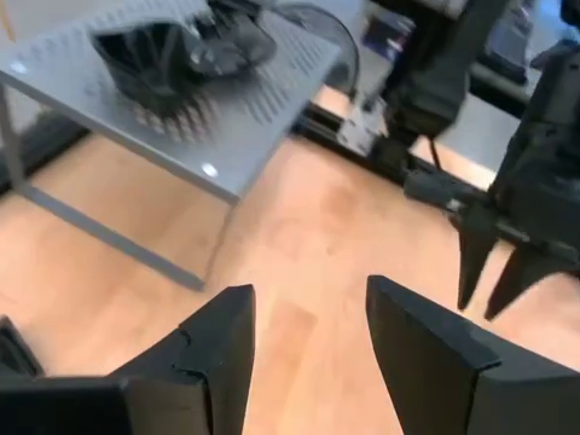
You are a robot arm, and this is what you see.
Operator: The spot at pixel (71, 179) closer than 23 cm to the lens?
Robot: No
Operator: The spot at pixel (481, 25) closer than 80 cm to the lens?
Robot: Yes
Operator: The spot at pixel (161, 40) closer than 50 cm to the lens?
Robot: Yes
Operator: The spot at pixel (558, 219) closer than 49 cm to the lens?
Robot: Yes
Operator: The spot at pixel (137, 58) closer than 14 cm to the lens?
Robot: No
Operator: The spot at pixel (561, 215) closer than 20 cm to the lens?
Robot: No
